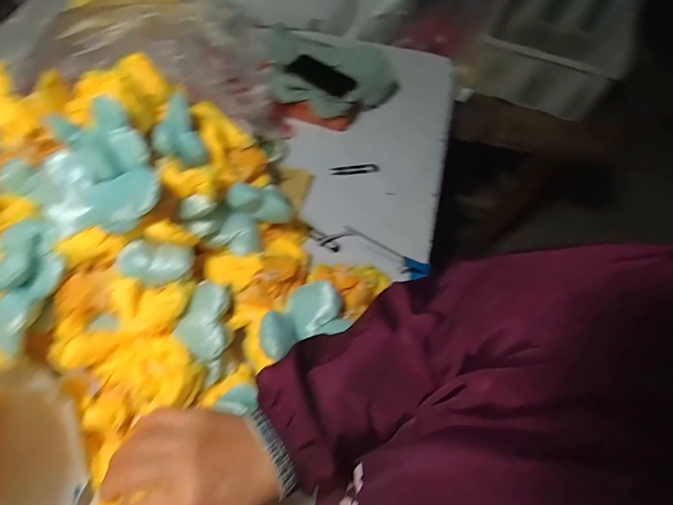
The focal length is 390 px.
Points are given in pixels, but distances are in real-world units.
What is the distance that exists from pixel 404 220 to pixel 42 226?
632 millimetres

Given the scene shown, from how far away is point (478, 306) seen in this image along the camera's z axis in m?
0.353

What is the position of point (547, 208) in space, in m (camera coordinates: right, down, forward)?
(0.746, -0.157, 1.499)

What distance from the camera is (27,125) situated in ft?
1.713

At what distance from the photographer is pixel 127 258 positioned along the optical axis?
0.529 metres

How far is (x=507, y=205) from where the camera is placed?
1518 millimetres

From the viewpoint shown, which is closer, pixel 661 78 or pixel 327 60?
pixel 327 60

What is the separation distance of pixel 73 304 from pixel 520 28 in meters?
1.392

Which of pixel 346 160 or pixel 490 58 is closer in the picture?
pixel 346 160

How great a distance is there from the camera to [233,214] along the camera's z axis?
0.637 metres

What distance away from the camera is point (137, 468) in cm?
27.5

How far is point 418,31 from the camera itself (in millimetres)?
1072

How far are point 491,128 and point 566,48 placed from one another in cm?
38.2

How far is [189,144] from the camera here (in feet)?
1.975

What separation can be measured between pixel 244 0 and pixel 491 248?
48.75 inches

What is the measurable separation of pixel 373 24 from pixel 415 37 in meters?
0.122

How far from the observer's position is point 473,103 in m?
1.133

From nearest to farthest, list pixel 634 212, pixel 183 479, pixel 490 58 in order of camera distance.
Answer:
pixel 183 479 → pixel 490 58 → pixel 634 212

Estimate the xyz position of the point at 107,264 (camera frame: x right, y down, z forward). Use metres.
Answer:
(-0.338, 0.018, 0.548)

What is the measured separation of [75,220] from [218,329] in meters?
0.248

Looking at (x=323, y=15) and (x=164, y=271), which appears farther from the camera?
(x=323, y=15)

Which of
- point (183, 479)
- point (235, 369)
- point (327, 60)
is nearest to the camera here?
point (183, 479)

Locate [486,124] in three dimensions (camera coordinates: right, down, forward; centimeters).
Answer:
(39.7, -34.4, 110.5)
